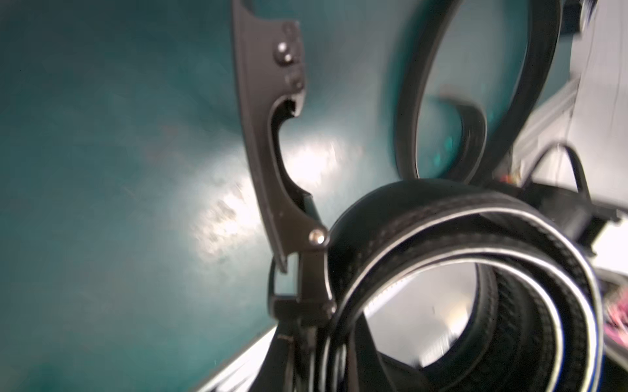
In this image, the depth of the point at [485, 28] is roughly 10.8 inches.
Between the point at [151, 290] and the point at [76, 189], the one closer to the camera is the point at [76, 189].
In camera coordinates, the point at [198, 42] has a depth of 6.5 inches.
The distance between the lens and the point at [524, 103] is 13.0 inches.
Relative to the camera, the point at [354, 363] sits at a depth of 2.4 inches.
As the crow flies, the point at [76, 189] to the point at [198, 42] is 5.4 inches.
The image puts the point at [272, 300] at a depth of 2.8 inches.
